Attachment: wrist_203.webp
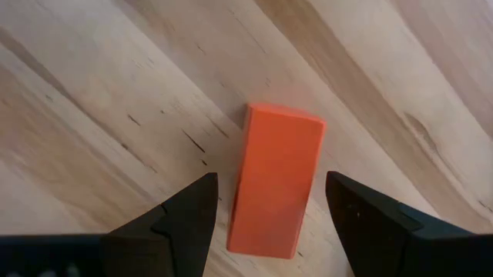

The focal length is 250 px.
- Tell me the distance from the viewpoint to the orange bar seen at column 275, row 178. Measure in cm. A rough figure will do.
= 9
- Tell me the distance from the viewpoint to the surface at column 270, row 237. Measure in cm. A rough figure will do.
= 10
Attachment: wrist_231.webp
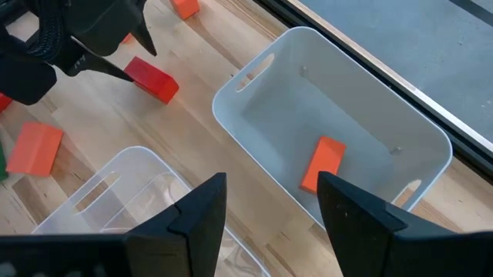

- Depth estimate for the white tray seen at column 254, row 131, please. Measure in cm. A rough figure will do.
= 31
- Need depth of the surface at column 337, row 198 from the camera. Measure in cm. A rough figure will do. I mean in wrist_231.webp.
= 9
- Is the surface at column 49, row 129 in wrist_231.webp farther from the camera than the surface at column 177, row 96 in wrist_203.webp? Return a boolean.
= True
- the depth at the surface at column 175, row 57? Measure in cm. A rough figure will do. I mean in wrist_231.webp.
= 35
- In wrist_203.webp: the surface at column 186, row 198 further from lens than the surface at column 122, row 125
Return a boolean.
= False
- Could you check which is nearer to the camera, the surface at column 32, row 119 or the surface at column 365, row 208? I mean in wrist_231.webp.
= surface at column 365, row 208
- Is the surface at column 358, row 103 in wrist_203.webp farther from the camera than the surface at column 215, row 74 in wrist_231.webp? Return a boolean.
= False
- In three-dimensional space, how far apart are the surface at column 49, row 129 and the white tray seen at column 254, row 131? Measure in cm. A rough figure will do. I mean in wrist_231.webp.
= 25
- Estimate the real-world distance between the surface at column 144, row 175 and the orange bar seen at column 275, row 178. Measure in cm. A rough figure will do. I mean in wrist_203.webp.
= 7
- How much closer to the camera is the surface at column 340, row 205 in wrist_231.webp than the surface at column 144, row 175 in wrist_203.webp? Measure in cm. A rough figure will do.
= 4
